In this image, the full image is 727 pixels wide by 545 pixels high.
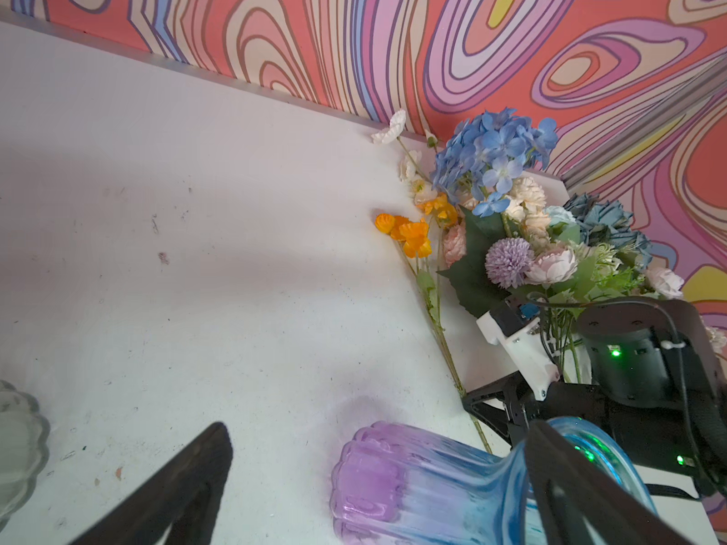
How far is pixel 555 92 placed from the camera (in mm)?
541

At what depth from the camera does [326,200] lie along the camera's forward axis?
409 mm

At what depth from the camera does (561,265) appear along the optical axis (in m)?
0.350

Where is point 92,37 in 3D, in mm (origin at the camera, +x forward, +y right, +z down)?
(377, -326, -265)

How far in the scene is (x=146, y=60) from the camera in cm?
39.4

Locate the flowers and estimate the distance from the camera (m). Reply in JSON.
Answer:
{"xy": [529, 226], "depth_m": 0.469}

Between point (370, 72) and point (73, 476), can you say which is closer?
point (73, 476)

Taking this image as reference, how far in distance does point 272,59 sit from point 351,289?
1.076ft

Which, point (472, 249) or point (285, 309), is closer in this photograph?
point (285, 309)

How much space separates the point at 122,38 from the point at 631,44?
75.5 cm

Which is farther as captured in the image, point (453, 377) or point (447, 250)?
point (447, 250)

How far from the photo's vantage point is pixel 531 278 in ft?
1.206

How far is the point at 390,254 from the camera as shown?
1.375 ft

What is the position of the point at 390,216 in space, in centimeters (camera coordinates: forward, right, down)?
(42.2, 3.8, -7.3)

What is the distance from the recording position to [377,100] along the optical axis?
1.664 feet

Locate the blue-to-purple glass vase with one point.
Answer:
(434, 486)

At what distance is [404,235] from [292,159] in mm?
179

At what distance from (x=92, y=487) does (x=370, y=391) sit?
0.230 m

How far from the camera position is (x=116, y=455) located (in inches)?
9.49
